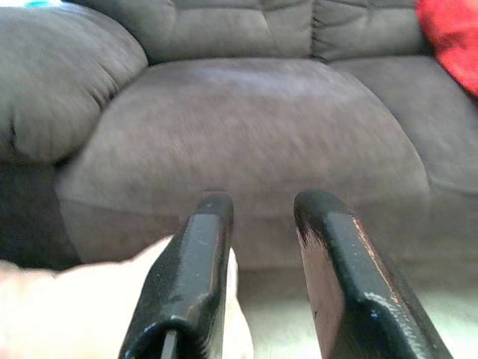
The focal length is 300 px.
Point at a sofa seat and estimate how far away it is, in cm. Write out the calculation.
Location: (266, 130)
Edge pixels: (63, 163), (421, 163)
Size in pixels = 421 - 63 = 358 px
True size: about 48.3 cm
Distance = focal length * true size / size in pixels = 300 * 48.3 / 358 = 40.5 cm
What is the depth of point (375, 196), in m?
0.41
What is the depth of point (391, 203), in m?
0.42
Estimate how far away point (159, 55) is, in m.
0.76
